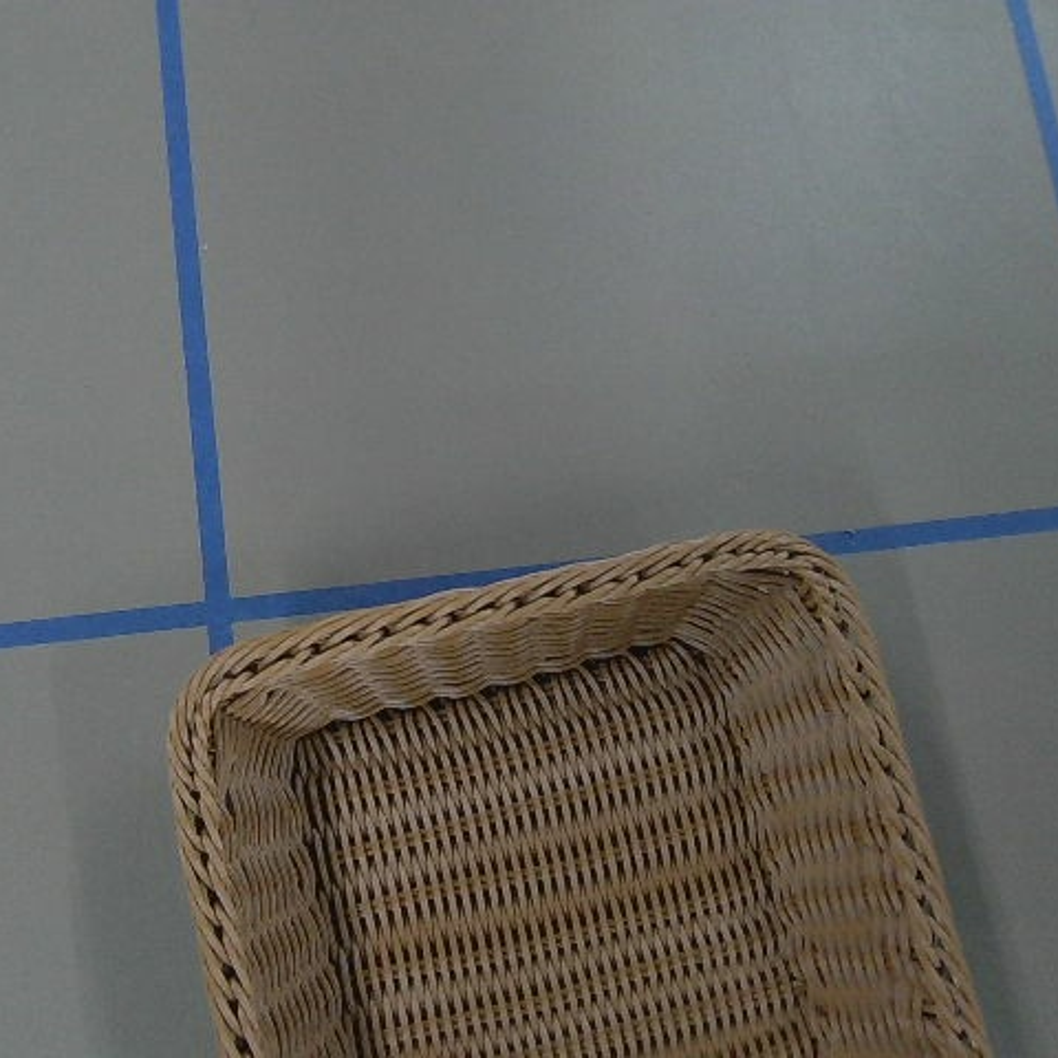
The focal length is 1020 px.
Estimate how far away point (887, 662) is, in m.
0.431
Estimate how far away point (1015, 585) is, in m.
0.441
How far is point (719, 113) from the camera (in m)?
0.480
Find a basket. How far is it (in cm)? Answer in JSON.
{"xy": [585, 810], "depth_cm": 39.8}
